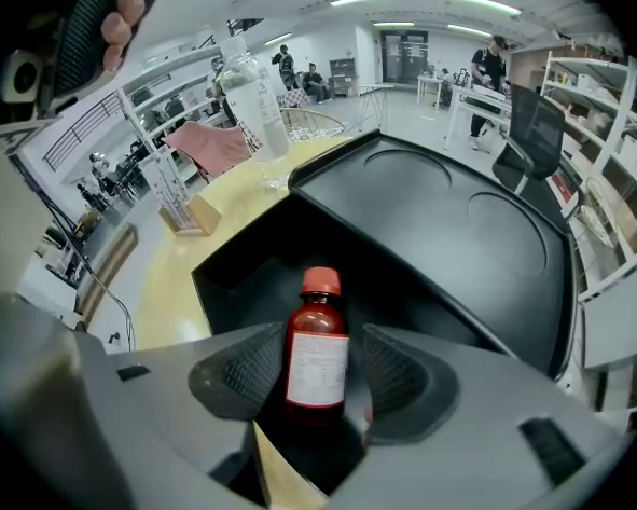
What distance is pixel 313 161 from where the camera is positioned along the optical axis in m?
0.146

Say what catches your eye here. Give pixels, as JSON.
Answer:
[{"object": "black open box", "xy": [237, 266]}, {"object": "small brown glass bottle", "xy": [317, 346]}]

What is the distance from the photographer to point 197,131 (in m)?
0.937

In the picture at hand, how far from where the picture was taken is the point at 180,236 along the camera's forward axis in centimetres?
25.0

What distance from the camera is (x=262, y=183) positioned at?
286 millimetres

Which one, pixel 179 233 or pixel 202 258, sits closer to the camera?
pixel 202 258

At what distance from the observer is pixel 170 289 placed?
0.195 metres

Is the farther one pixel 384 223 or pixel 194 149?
pixel 194 149

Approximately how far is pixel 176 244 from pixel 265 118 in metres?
0.264

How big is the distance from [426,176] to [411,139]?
8.136ft

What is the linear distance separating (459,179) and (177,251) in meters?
0.408

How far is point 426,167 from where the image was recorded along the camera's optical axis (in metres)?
0.130

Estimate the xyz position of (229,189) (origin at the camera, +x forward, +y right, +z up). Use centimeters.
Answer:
(29.8, -18.8, 13.6)

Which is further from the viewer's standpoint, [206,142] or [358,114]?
[358,114]

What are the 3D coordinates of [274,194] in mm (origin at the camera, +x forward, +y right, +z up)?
(261, -76, 103)

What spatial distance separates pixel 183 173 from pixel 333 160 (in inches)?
132.80

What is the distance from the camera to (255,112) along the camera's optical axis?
0.516ft

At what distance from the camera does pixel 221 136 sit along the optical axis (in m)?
1.115
